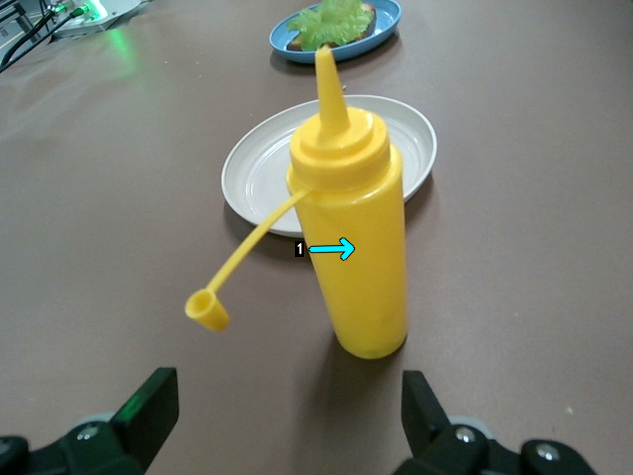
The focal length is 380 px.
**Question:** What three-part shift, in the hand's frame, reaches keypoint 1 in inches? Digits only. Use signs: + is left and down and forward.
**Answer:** [-1, -2, 0]

